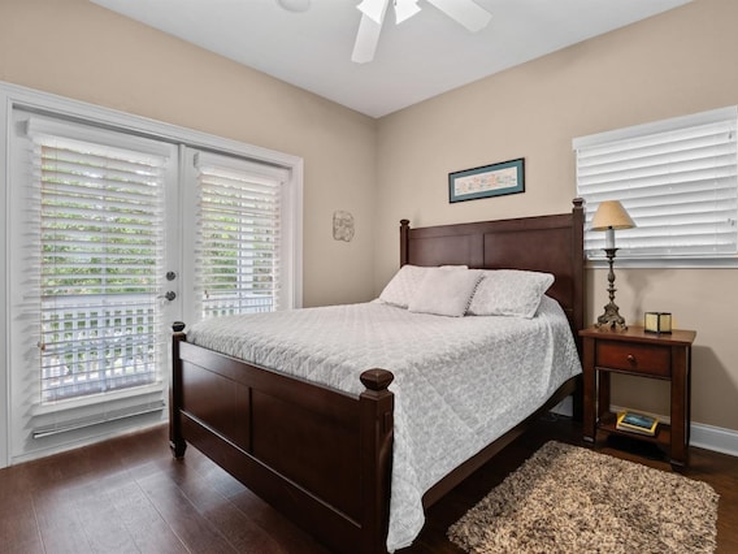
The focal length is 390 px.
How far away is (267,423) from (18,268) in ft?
5.83

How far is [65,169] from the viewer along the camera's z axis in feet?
7.90

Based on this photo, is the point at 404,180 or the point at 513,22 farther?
the point at 404,180

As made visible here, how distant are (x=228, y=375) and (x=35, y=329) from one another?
1.35m

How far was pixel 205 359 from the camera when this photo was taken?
2.02 m

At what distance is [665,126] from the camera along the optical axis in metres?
2.42

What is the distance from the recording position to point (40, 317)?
7.64 ft

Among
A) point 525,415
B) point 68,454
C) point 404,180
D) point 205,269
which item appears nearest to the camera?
point 525,415

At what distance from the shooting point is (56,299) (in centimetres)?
237

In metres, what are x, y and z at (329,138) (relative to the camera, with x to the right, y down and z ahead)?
(-0.38, -1.34, 3.83)

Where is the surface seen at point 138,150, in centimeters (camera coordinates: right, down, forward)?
(-153, -84, 266)

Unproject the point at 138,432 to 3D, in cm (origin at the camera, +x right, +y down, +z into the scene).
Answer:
(-154, 104, 267)

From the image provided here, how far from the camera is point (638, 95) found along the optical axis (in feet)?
8.37

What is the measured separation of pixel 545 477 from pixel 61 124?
3353 millimetres

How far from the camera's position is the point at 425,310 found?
2774 millimetres

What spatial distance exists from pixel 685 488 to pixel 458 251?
7.05 feet

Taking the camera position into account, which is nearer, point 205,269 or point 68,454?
point 68,454

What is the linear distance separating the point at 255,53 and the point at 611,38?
257 centimetres

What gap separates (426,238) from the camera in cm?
370

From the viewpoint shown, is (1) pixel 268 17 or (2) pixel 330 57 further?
(2) pixel 330 57

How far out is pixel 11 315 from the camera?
2.23 metres

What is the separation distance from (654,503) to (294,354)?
172 centimetres

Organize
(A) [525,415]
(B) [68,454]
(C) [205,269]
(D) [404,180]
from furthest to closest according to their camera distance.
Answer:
(D) [404,180]
(C) [205,269]
(B) [68,454]
(A) [525,415]
